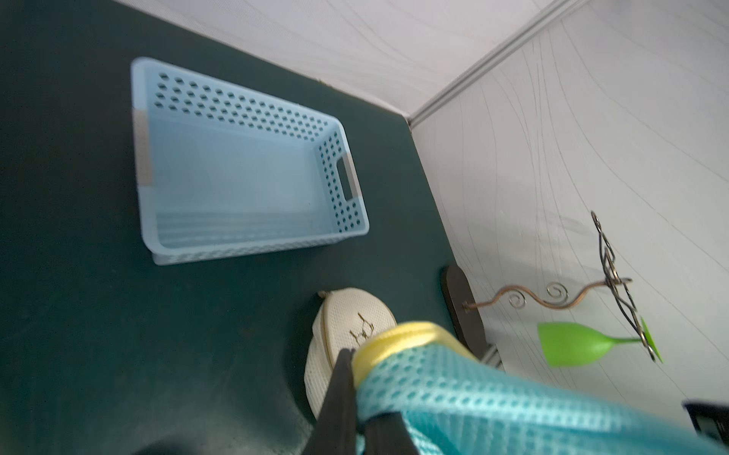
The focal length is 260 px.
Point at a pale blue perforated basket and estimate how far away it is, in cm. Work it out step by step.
Position in the image: (239, 155)
Endpoints: (135, 163), (345, 139)
Size in the image = sqrt((345 - 135)^2 + (163 - 139)^2) = 211 px
Physical size: about 30.1 cm
Distance = focal length * physical size / size in the image = 260 * 30.1 / 211 = 37.1 cm
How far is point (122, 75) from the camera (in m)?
0.329
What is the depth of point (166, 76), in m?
0.295
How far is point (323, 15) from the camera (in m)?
0.488
